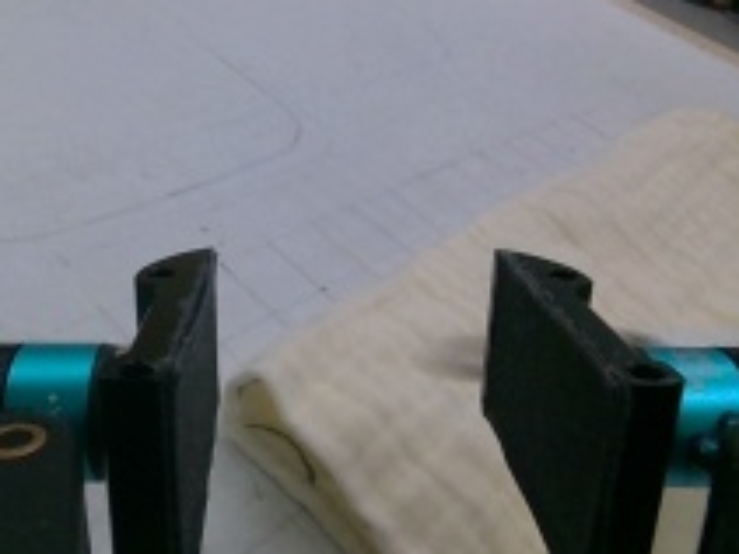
Q: camera to the cloth at <677, 261> distance pls
Reply in plain English.
A: Roughly 28.3 centimetres from the viewpoint.
Q: Could you estimate how far the surface at <50, 320> is from the camera? Reply in plain English.
A: It's roughly 18.4 centimetres from the lens.
Q: From the camera, how far is the surface at <705, 33>? Reply in plain English.
A: Estimated at 283.4 centimetres.
Q: Which of these is closer to the viewer: the surface at <225, 317> or the surface at <464, 75>? Reply in plain English.
A: The surface at <225, 317> is closer.
Q: I need the actual distance from the surface at <50, 320> to the cloth at <677, 261>, not the on-screen one. Reply in plain English.
A: Estimated: 21.4 centimetres.
